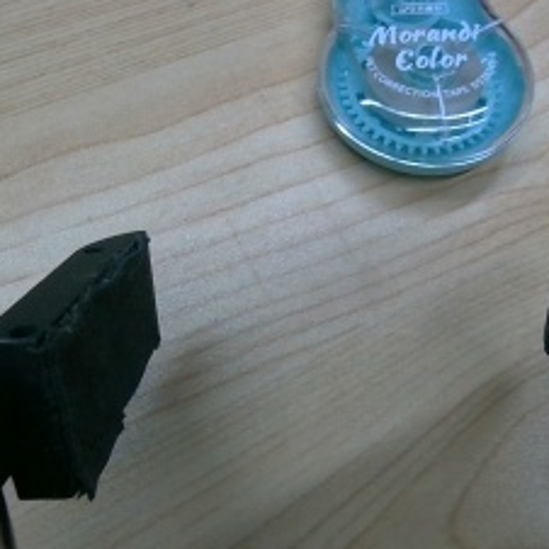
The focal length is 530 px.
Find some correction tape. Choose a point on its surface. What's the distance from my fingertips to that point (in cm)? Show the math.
Where the fingertips would meet: at (341, 254), depth ≈ 10.8 cm
Correction tape: at (428, 76), depth ≈ 12.1 cm
Ahead = object depth - fingertip depth = 12.1 - 10.8 = 1.3 cm
Right of the fingertips ≈ 2.1 cm
Down from the fingertips ≈ -4.1 cm
Straight-line distance = sqrt(ahead^2 + right^2 + down^2) = sqrt(1.3^2 + 2.1^2 + (-4.1)^2) = 4.8 cm
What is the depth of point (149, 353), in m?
0.102
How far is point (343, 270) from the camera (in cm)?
11.8
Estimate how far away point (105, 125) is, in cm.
13.0
